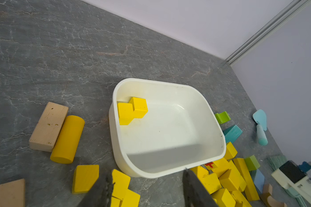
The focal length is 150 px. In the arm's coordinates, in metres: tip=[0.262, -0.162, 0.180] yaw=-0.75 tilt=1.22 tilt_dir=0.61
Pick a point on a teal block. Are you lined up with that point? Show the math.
Teal block: pixel (232, 133)
Going straight down, the gripper lands at: (85, 206)
Error right in the picture ≈ 0.361 m
Error up in the picture ≈ 0.170 m
Picture right, in the arm's axes = (cos(yaw), sin(yaw)) = (cos(-0.75), sin(-0.75)) = (0.732, -0.682)
Picture up, in the arm's axes = (-sin(yaw), cos(yaw)) = (0.682, 0.732)
Move = error right · picture right + error up · picture up = 0.361 · (0.732, -0.682) + 0.170 · (0.682, 0.732) = (0.380, -0.122) m
New position = tip + move = (0.262, -0.162) + (0.380, -0.122) = (0.642, -0.284) m
Length of the move = √(0.380² + (-0.122)²) = 0.399 m
Lined up (within 0.02 m)? 0.399 ≥ 0.02, so no
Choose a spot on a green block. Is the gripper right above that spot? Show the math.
Green block: pixel (222, 117)
Going straight down, the gripper lands at: (85, 206)
Error right in the picture ≈ 0.357 m
Error up in the picture ≈ 0.226 m
Picture right, in the arm's axes = (cos(yaw), sin(yaw)) = (cos(-0.75), sin(-0.75)) = (0.732, -0.682)
Picture up, in the arm's axes = (-sin(yaw), cos(yaw)) = (0.682, 0.732)
Move = error right · picture right + error up · picture up = 0.357 · (0.732, -0.682) + 0.226 · (0.682, 0.732) = (0.415, -0.078) m
New position = tip + move = (0.262, -0.162) + (0.415, -0.078) = (0.677, -0.240) m
Length of the move = √(0.415² + (-0.078)²) = 0.422 m
Lined up (within 0.02 m)? 0.422 ≥ 0.02, so no
